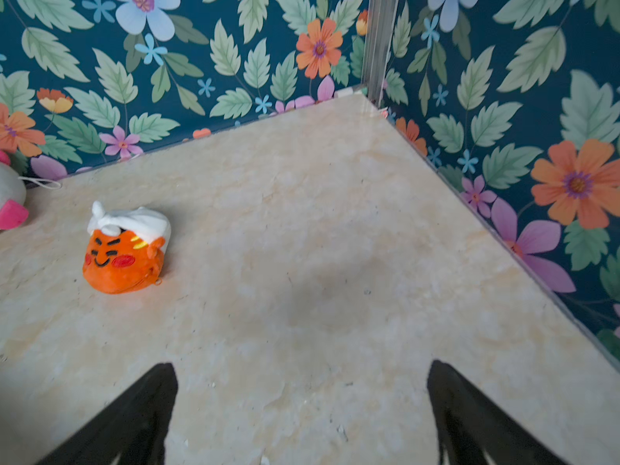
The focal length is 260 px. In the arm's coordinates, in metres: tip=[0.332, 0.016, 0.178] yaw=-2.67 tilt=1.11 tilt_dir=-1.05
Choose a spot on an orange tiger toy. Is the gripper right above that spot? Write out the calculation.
Orange tiger toy: pixel (130, 236)
Going straight down, the gripper lands at: (311, 415)
Error right in the picture ≈ -0.186 m
Error up in the picture ≈ 0.143 m
Picture right, in the arm's axes = (cos(yaw), sin(yaw)) = (cos(-2.67), sin(-2.67)) = (-0.891, -0.454)
Picture up, in the arm's axes = (-sin(yaw), cos(yaw)) = (0.454, -0.891)
Move = error right · picture right + error up · picture up = -0.186 · (-0.891, -0.454) + 0.143 · (0.454, -0.891) = (0.231, -0.043) m
Target = tip + move = (0.332, 0.016) + (0.231, -0.043) = (0.563, -0.027) m
Distance to move = √(0.231² + (-0.043)²) = 0.235 m
Lined up (within 0.02 m)? 0.235 ≥ 0.02, so no
